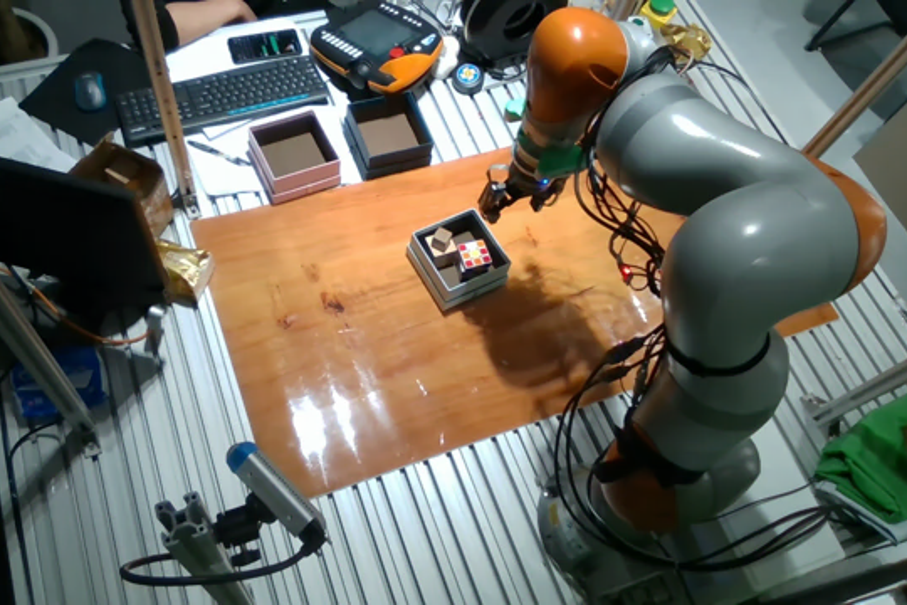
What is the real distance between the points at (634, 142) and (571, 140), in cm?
25.2
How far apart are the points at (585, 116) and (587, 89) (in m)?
0.058
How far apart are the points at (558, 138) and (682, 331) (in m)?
0.410
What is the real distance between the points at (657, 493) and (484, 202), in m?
0.556
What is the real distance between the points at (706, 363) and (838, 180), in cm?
21.8
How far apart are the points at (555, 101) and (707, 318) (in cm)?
40.5
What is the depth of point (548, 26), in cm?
96.8
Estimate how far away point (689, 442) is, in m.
0.881
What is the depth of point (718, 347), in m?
0.755
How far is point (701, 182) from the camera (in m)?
0.818
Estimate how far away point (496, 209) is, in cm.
127.8
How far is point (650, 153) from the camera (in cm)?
82.9
